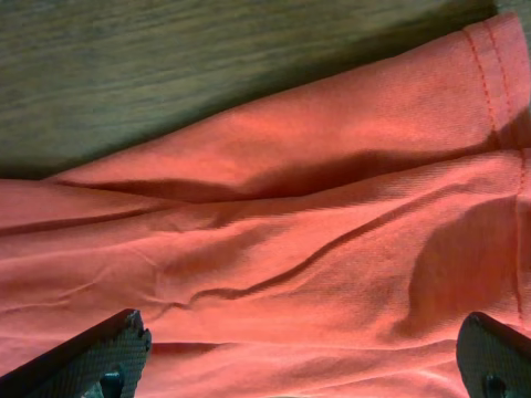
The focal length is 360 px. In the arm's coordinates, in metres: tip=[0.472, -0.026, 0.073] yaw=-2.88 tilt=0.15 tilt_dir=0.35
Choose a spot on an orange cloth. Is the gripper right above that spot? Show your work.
Orange cloth: at (309, 228)
Going straight down, the gripper lands at: (323, 226)
Error right in the picture ≈ -0.005 m
Error up in the picture ≈ -0.001 m
Picture right, in the arm's axes = (cos(yaw), sin(yaw)) = (cos(-2.88), sin(-2.88)) = (-0.966, -0.259)
Picture up, in the arm's axes = (-sin(yaw), cos(yaw)) = (0.259, -0.966)
Move = error right · picture right + error up · picture up = -0.005 · (-0.966, -0.259) + (-0.001) · (0.259, -0.966) = (0.005, 0.002) m
New position = tip + move = (0.472, -0.026) + (0.005, 0.002) = (0.477, -0.024) m
Length of the move = √(0.005² + 0.002²) = 0.005 m
Lined up (within 0.02 m)? 0.005 < 0.02, so yes
